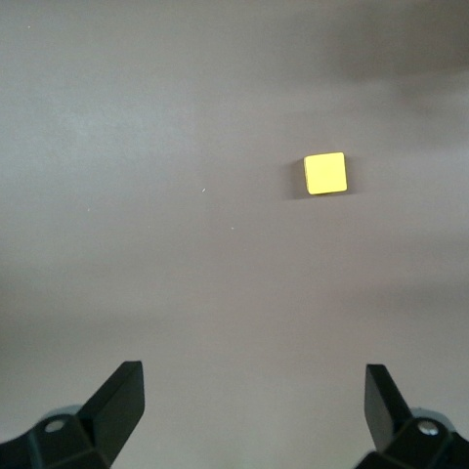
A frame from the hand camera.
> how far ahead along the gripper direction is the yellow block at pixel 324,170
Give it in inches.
13.2 in.
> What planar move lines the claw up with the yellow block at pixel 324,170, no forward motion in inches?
Right by 2.7 in, then up by 4.2 in.
